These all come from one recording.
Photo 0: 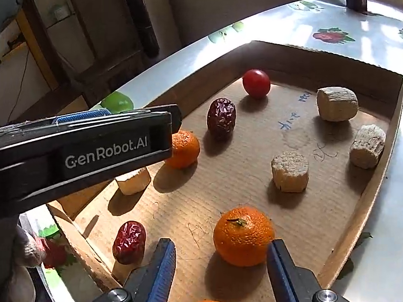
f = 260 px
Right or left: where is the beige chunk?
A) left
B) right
B) right

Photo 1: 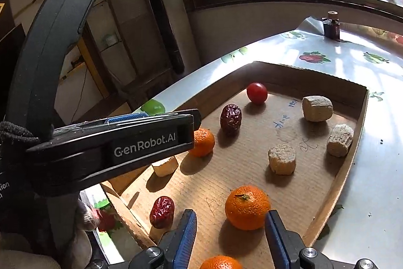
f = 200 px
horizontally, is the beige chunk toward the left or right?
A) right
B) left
A) right

